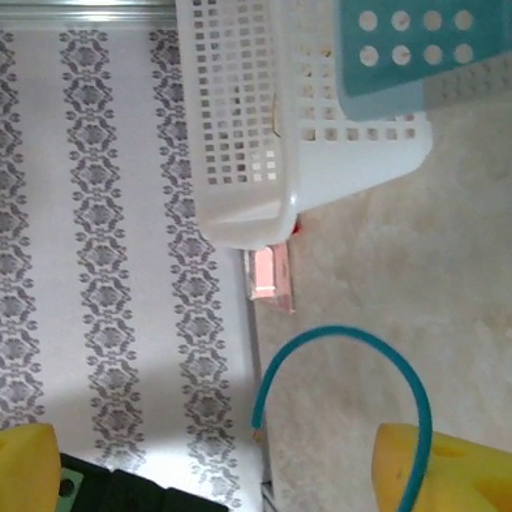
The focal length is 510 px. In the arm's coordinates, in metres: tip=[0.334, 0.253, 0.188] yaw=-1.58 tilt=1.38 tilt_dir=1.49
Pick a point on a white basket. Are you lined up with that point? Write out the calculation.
White basket: pixel (301, 140)
Going straight down, the gripper lands: right of the image
Offset right in the image ≈ -0.160 m
Offset up in the image ≈ 0.029 m
Image right, in the arm's axes = (cos(yaw), sin(yaw)) = (cos(-1.58), sin(-1.58)) = (-0.009, -1.000)
Image up, in the arm's axes = (-sin(yaw), cos(yaw)) = (1.000, -0.009)
Move = offset right × image right + offset up × image up = -0.160 × (-0.009, -1.000) + 0.029 × (1.000, -0.009) = (0.030, 0.160) m
Target = tip + move = (0.334, 0.253) + (0.030, 0.160) = (0.364, 0.413) m
Length of the move = √(0.030² + 0.160²) = 0.163 m
Lined up (within 0.02 m)? 0.163 ≥ 0.02, so no
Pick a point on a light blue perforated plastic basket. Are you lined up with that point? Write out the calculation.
Light blue perforated plastic basket: pixel (435, 5)
Going straight down, the gripper lands: right of the image
Offset right in the image ≈ -0.159 m
Offset up in the image ≈ 0.087 m
Image right, in the arm's axes = (cos(yaw), sin(yaw)) = (cos(-1.58), sin(-1.58)) = (-0.009, -1.000)
Image up, in the arm's axes = (-sin(yaw), cos(yaw)) = (1.000, -0.009)
Move = offset right × image right + offset up × image up = -0.159 × (-0.009, -1.000) + 0.087 × (1.000, -0.009) = (0.088, 0.158) m
Target = tip + move = (0.334, 0.253) + (0.088, 0.158) = (0.422, 0.411) m
Length of the move = √(0.088² + 0.158²) = 0.181 m
Lined up (within 0.02 m)? 0.181 ≥ 0.02, so no
